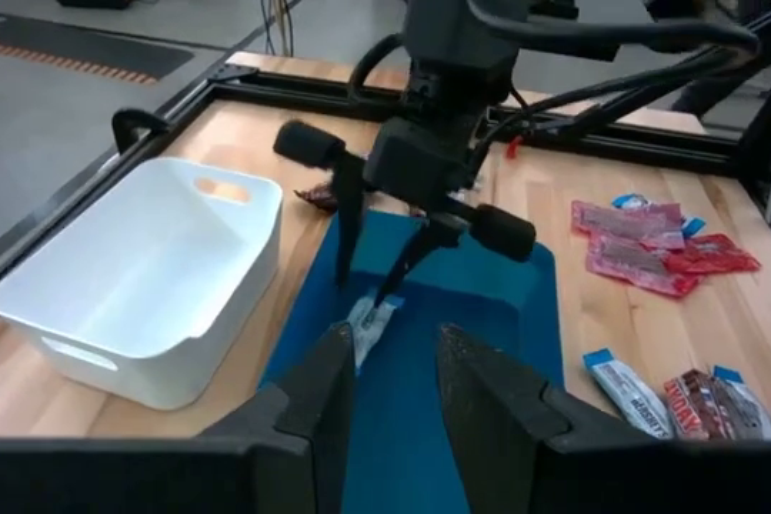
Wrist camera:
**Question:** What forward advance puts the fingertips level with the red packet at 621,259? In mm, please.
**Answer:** 344 millimeters

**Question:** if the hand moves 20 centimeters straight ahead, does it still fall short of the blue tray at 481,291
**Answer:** yes

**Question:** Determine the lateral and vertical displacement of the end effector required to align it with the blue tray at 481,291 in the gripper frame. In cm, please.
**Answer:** 10.6 centimeters right; 11.5 centimeters down

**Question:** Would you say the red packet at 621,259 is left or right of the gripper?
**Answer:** right

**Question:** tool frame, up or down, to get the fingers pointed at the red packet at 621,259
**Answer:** down

